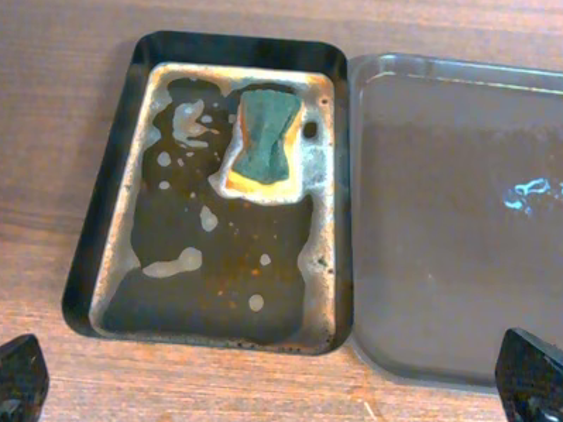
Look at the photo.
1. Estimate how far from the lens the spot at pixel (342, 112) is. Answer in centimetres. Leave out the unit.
40.3
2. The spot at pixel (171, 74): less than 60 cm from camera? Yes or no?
yes
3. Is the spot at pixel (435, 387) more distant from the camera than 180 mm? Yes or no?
yes
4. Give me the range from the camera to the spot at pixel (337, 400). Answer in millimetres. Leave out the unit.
308
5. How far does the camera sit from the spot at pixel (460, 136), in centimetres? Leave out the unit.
41.3
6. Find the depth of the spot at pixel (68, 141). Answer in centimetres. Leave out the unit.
38.7
